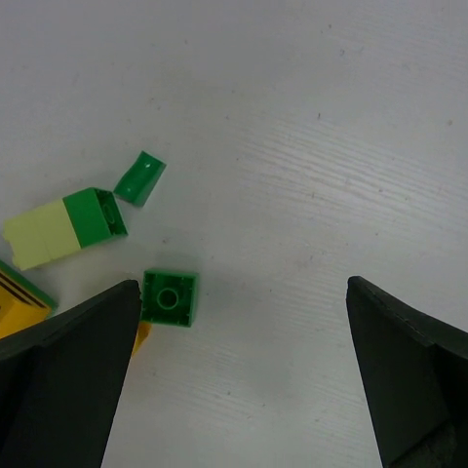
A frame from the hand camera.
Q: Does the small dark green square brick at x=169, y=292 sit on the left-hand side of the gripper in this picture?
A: yes
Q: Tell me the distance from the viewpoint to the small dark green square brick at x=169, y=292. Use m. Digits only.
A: 0.238
